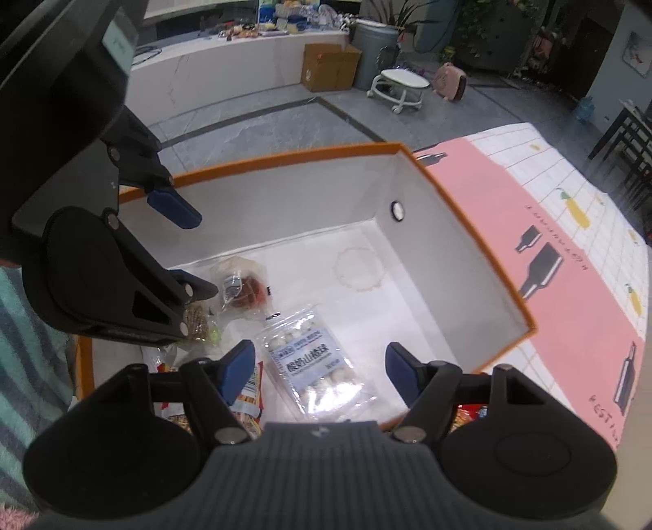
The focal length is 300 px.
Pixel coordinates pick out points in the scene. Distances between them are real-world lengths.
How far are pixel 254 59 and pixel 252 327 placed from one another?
142.1 cm

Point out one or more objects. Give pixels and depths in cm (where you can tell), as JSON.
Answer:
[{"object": "cardboard box", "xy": [329, 67], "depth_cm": 128.6}, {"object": "striped teal cloth", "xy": [25, 346]}, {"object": "white stool", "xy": [401, 83], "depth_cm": 124.9}, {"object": "blue label", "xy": [318, 358], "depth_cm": 24.9}, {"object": "red-orange packet", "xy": [248, 391]}, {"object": "grey bin", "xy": [373, 45], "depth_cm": 124.5}]

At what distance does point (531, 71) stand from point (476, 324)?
5087 mm

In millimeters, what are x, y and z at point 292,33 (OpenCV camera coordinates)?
(-147, -1217, 1176)

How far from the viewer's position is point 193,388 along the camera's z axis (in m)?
0.075

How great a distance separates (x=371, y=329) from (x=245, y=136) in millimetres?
1069

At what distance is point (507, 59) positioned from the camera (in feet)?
7.440

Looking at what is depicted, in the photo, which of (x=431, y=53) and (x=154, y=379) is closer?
(x=154, y=379)

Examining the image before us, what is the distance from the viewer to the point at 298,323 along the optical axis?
274 mm

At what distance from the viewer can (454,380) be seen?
0.083m

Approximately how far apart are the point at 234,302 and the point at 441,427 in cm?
22.0

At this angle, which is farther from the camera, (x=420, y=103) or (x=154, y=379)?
(x=420, y=103)

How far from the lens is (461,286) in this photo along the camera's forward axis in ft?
0.831

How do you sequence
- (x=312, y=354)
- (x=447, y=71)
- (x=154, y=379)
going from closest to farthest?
1. (x=154, y=379)
2. (x=312, y=354)
3. (x=447, y=71)

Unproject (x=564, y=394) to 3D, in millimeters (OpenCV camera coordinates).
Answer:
(305, 149, 271)

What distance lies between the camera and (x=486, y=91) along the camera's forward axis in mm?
2029

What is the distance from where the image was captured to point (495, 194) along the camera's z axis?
0.453 metres

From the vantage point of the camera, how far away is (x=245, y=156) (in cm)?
102.5
